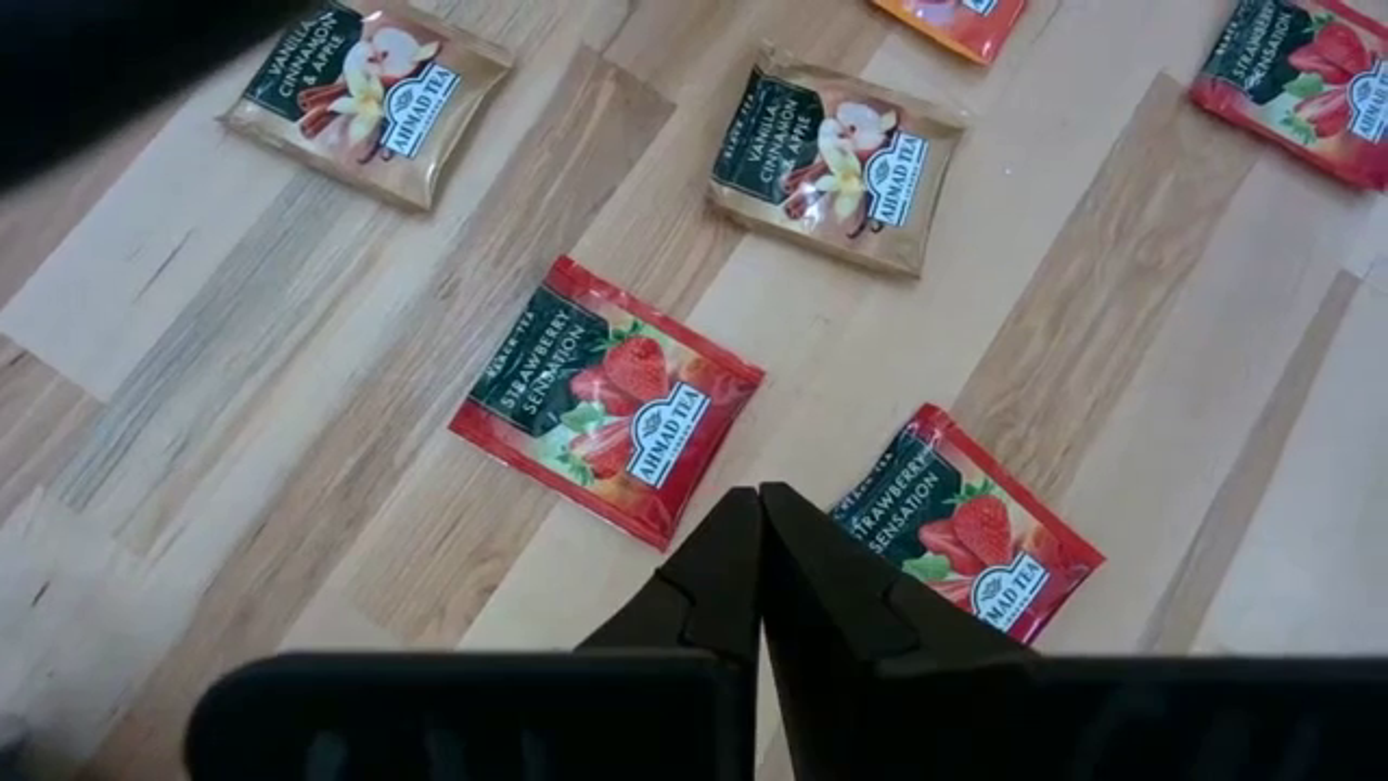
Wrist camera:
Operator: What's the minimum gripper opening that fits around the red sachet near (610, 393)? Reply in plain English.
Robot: Edge to edge, the red sachet near (610, 393) spans 7.5 cm.
